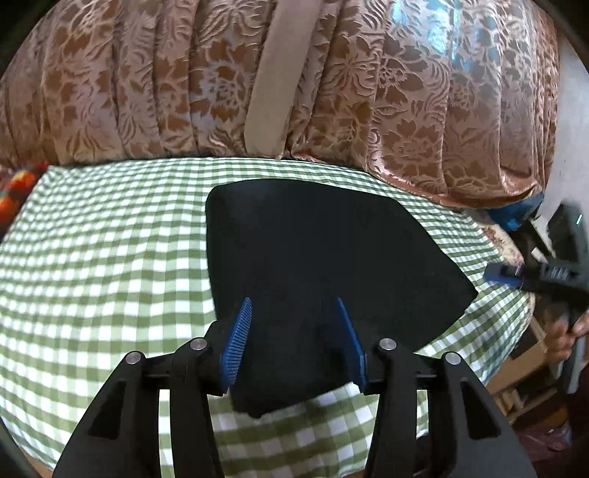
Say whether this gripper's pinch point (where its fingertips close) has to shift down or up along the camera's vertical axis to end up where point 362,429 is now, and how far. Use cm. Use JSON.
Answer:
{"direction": "down", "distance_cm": 12.2}

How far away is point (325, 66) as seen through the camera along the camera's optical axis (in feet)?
1.21

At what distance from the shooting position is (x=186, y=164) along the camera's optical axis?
1.354ft

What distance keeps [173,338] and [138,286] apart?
75 mm

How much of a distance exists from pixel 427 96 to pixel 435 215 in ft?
1.01

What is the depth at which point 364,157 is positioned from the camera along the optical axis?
0.54 meters

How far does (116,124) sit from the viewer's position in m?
0.32

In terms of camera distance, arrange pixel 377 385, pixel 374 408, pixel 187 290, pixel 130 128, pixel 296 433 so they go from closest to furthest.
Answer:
pixel 377 385, pixel 296 433, pixel 374 408, pixel 187 290, pixel 130 128

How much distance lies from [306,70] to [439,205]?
51.7cm

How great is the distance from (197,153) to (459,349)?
607mm

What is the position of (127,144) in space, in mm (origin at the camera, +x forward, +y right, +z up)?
(365, -370, 226)

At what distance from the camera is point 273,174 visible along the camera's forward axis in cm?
44.9

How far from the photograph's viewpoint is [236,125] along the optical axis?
437 mm

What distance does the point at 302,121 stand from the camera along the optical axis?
0.47 m

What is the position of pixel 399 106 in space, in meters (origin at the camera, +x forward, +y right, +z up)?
(0.427, 0.251, 0.333)

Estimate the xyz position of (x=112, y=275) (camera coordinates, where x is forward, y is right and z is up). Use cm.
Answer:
(19.6, -20.8, -3.4)

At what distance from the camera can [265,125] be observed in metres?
0.45

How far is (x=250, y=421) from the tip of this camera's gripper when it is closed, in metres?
0.11

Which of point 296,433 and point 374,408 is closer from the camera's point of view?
point 296,433

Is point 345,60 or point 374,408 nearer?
point 374,408

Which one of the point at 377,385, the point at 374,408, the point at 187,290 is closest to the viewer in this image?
the point at 377,385

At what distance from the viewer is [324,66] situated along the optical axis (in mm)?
368

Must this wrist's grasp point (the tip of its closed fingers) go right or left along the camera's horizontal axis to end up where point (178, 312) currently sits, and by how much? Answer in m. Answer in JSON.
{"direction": "left", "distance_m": 0.112}

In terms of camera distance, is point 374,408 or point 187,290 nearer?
point 374,408

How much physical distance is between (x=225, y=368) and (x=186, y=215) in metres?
0.28

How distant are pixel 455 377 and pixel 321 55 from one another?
51.4 cm

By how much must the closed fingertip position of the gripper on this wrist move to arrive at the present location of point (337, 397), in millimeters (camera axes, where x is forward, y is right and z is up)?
(31, 37, -96)
